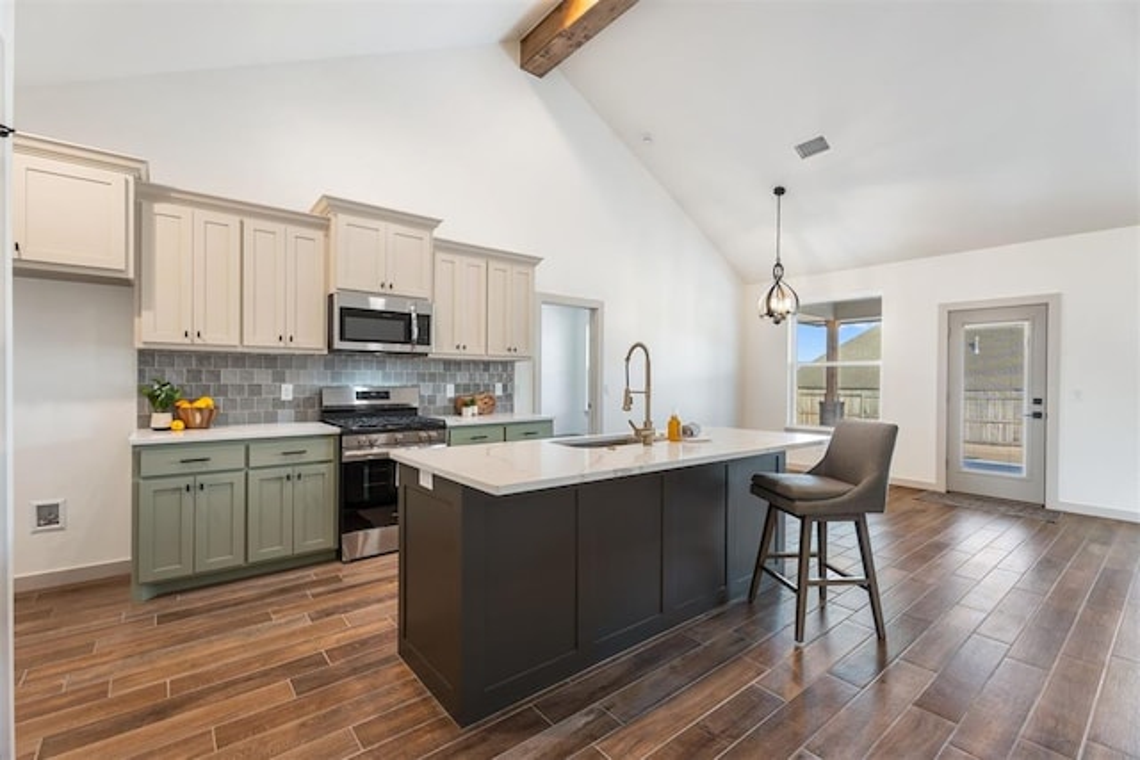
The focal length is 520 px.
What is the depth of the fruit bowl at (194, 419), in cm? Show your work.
Edge pixels: (176, 413), (216, 413)
True size ≈ 24.7 cm
Size in the image = 216 - 176 = 40 px
Depth = focal length * true size / size in the image = 520 * 24.7 / 40 = 321.1 cm
